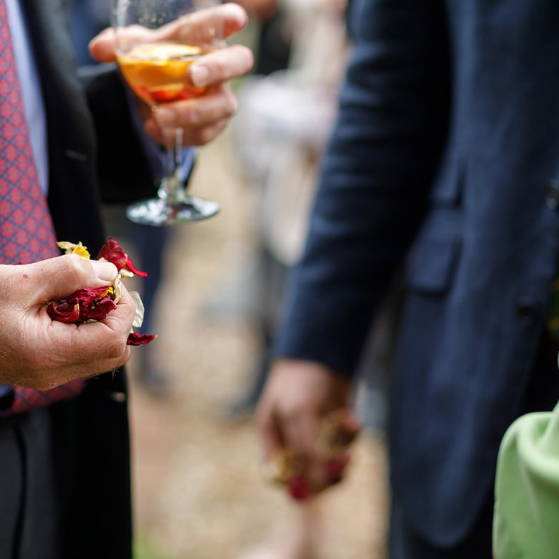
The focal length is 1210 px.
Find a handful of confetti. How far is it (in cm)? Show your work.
Location: (102, 295)
Endpoints: (80, 242), (128, 345)
Size in pixels = sqrt((128 - 80)^2 + (345 - 242)^2) = 114 px
Real size ≈ 6.4 cm
Distance from the camera = focal length * real size / size in pixels = 1210 * 6.4 / 114 = 67.9 cm
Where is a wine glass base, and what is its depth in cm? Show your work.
Location: (170, 211)
Endpoints: (125, 213), (218, 208)
Size in pixels = sqrt((218 - 125)^2 + (213 - 208)^2) = 93 px
Real size ≈ 6.7 cm
Distance from the camera = focal length * real size / size in pixels = 1210 * 6.7 / 93 = 87.2 cm
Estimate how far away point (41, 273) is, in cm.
68.3
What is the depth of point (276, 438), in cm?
116.2
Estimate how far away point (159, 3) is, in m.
0.85
